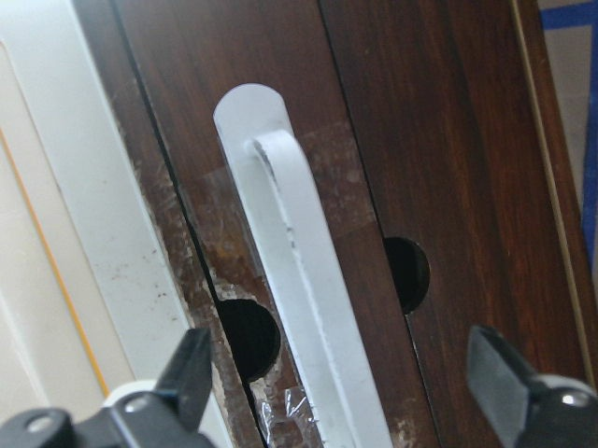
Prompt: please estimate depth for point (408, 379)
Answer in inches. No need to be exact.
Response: 8 in.

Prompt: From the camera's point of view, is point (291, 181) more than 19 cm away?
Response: No.

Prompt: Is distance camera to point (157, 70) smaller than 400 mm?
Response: Yes.

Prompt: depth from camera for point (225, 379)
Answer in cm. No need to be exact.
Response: 18 cm.

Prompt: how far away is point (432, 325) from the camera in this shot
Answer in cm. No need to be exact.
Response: 21 cm.

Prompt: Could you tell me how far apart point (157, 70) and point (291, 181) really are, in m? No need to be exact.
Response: 0.07 m.

